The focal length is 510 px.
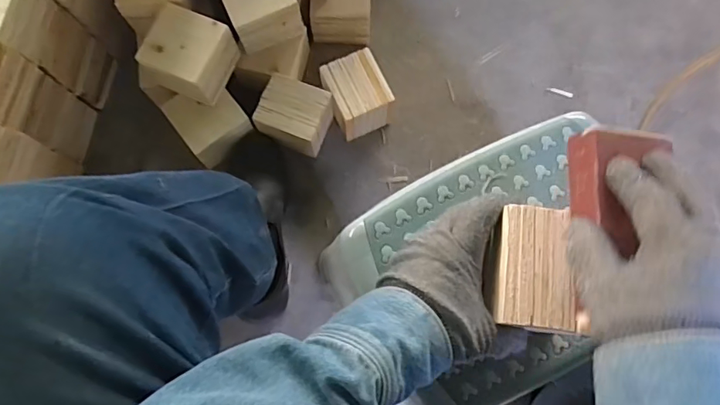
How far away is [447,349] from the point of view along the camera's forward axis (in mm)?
376

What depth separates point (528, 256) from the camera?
0.392 metres

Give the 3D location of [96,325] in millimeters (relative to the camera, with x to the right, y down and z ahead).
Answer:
(-148, 69, 286)

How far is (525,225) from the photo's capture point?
1.307 feet

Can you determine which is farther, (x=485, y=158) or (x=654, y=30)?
(x=654, y=30)

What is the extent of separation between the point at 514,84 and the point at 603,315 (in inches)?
23.79

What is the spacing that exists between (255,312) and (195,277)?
1.073 ft

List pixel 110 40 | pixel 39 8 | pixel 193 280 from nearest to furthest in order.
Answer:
1. pixel 193 280
2. pixel 39 8
3. pixel 110 40

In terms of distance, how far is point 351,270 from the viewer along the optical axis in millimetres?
482

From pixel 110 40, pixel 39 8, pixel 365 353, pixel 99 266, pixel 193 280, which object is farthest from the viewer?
pixel 110 40

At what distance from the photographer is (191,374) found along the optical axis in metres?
0.305

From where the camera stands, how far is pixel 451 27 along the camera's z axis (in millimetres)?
869

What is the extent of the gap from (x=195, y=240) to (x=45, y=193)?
0.525 feet

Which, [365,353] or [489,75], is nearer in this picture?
[365,353]

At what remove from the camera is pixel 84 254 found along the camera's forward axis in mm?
290

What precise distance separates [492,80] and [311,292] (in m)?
0.456

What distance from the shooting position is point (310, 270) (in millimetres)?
781

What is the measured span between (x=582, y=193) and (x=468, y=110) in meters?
0.477

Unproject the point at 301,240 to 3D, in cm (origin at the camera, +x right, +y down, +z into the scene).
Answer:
(-9.0, 5.9, 78.1)

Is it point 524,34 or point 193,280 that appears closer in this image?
point 193,280

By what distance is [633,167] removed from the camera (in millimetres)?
355

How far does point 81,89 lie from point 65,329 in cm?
64.9

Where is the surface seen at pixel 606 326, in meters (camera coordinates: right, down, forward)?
(0.152, 0.077, 0.314)
